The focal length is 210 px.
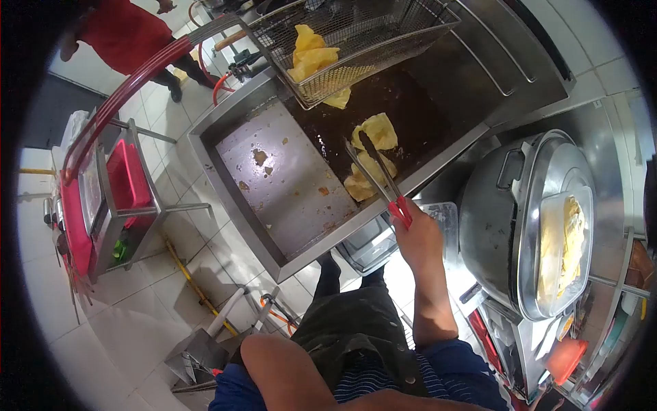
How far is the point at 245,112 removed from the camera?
0.430m

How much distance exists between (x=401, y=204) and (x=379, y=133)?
9.41 inches

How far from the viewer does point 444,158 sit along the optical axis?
398 mm

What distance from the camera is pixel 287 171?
46.2 centimetres

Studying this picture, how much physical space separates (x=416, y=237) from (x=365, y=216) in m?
0.121

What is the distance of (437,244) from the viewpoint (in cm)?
28.7

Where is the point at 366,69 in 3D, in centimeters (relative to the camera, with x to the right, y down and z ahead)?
(5.1, -26.7, 34.1)

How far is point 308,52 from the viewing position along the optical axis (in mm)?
270

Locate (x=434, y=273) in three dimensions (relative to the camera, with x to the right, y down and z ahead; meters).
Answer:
(0.139, 0.096, 0.276)

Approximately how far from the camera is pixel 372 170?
507mm

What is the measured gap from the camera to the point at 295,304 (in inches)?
53.42

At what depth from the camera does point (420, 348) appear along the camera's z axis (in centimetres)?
30.0

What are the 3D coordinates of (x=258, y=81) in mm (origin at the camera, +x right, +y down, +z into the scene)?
(-177, -272, 370)

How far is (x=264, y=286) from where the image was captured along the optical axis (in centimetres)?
133.4
